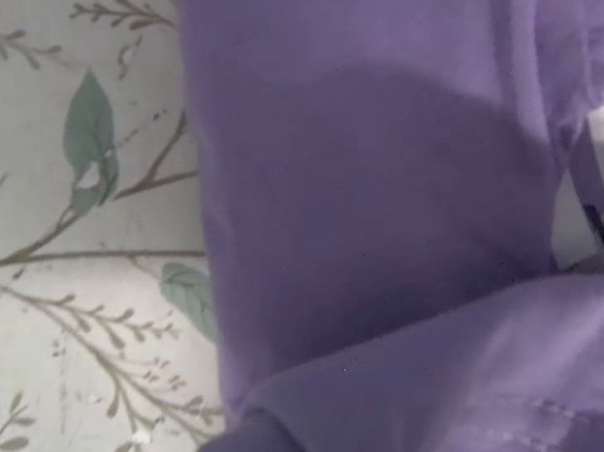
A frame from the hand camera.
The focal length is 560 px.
pixel (102, 209) z-depth	13.1 cm
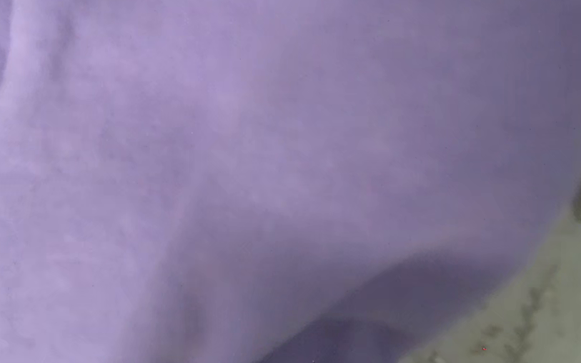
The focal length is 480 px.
pixel (572, 359) z-depth	9.7 cm
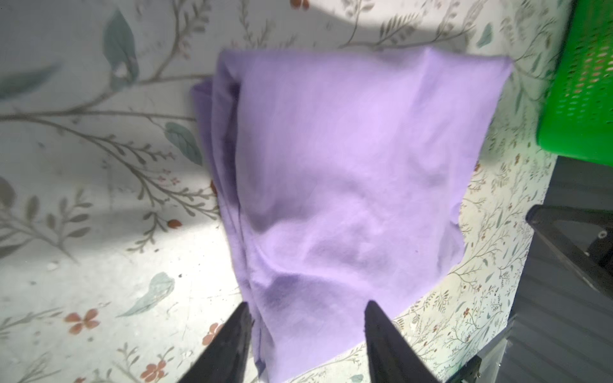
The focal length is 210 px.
pixel (212, 200) z-depth	12.1 cm
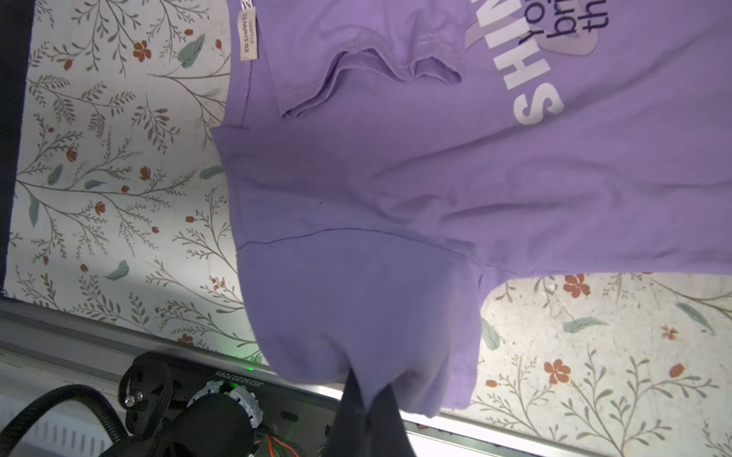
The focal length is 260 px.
pixel (609, 152) z-depth	18.9 cm
